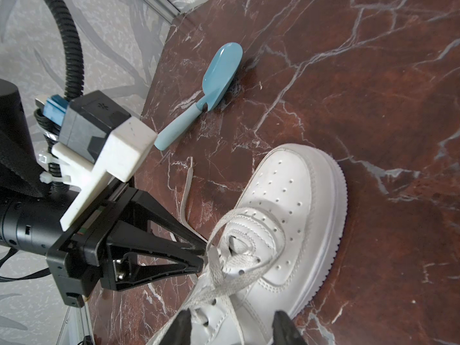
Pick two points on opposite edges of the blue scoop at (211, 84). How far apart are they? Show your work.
Actual size ≈ 18.6 cm
Opposite edges: (169, 145), (240, 45)
Size in pixels = √((240 - 169)² + (145 - 45)²) = 123 px
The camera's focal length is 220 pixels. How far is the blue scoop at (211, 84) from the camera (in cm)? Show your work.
Distance = focal length · actual size / size in pixels = 220 · 18.6 / 123 = 33.3 cm
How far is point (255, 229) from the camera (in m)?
0.148
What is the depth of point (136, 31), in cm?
55.4
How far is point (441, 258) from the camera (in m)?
0.131
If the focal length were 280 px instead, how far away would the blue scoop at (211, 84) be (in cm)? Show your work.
Distance = focal length · actual size / size in pixels = 280 · 18.6 / 123 = 42.3 cm
